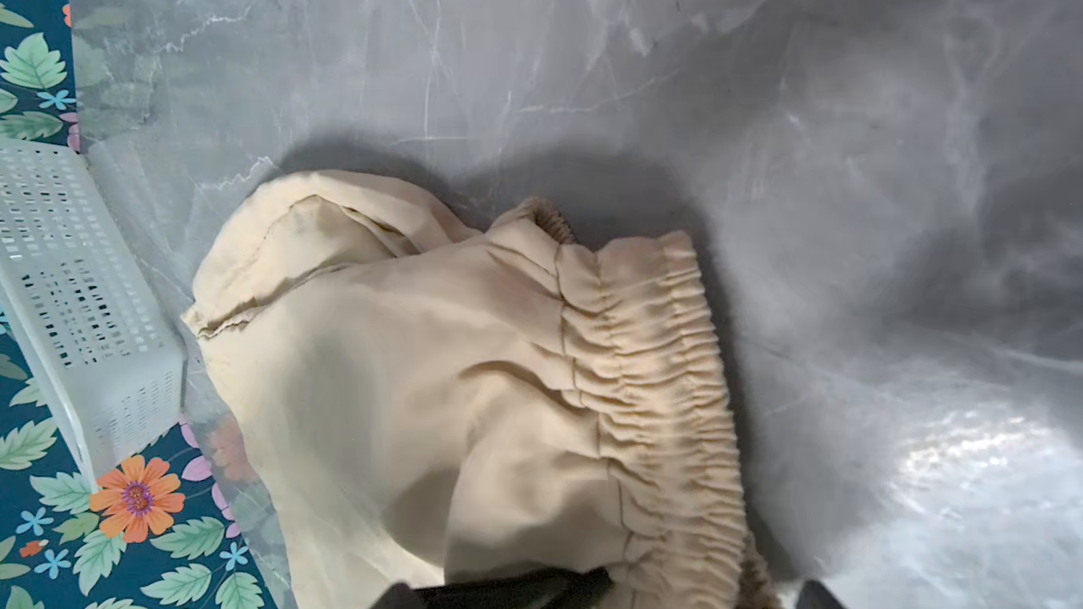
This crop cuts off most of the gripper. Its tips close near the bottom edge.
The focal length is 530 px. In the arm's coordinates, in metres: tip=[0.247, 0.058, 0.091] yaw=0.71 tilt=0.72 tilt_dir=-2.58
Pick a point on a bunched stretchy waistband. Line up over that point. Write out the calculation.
Bunched stretchy waistband: at (662, 422)
Spot straight below the gripper: (777, 414)
Error right in the picture ≈ -0.025 m
Error up in the picture ≈ -0.003 m
Picture right, in the arm's axes = (cos(yaw), sin(yaw)) = (cos(0.71), sin(0.71)) = (0.758, 0.652)
Picture up, in the arm's axes = (-sin(yaw), cos(yaw)) = (-0.652, 0.758)
Move = error right × picture right + error up × picture up = -0.025 × (0.758, 0.652) + (-0.003) × (-0.652, 0.758) = (-0.017, -0.019) m
New position = tip + move = (0.247, 0.058) + (-0.017, -0.019) = (0.230, 0.039) m
Length of the move = √((-0.017)² + (-0.019)²) = 0.025 m
Lined up before the move (within 0.02 m)? 0.025 ≥ 0.02, so no
